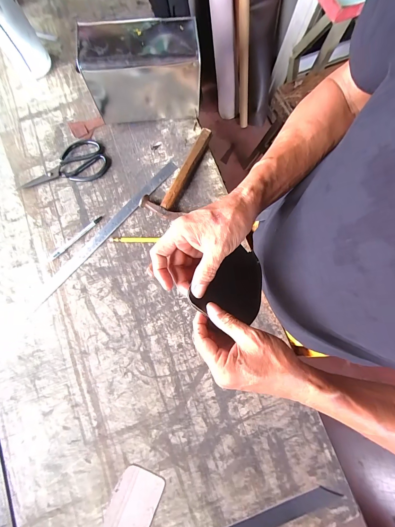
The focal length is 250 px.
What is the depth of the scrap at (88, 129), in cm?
60.3
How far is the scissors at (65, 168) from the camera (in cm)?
57.9
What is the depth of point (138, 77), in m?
0.490
